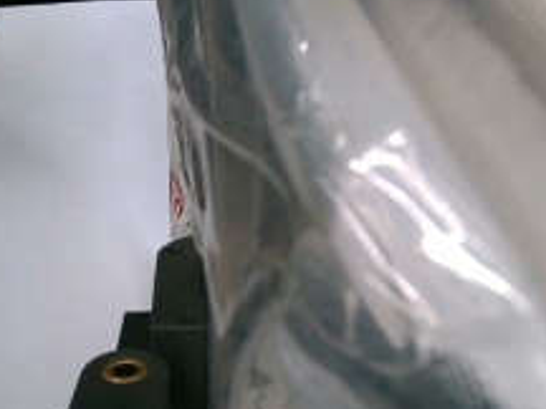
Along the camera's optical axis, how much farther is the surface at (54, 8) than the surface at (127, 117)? 3.9 inches
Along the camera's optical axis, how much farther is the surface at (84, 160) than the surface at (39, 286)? 3.0 inches
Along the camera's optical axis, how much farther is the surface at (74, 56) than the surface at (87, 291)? 6.3 inches
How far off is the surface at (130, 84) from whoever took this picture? 18.2 inches
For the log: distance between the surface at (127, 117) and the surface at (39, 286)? 6.6 inches
